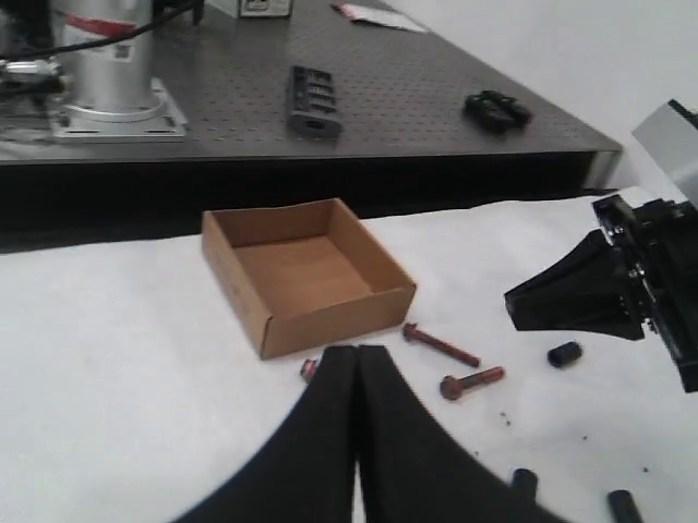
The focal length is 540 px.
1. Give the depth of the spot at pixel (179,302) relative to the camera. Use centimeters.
47.5 cm
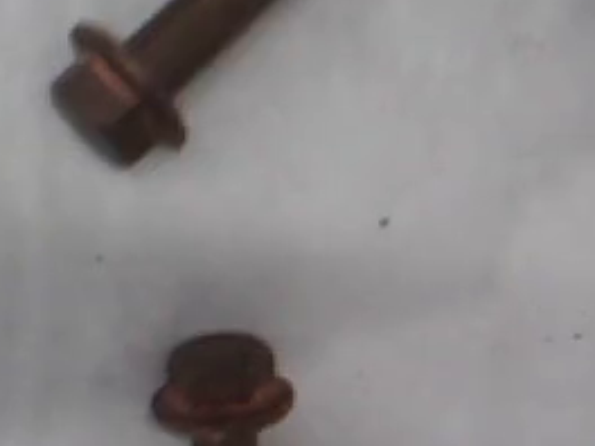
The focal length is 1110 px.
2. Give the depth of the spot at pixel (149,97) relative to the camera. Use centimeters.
14.6 cm
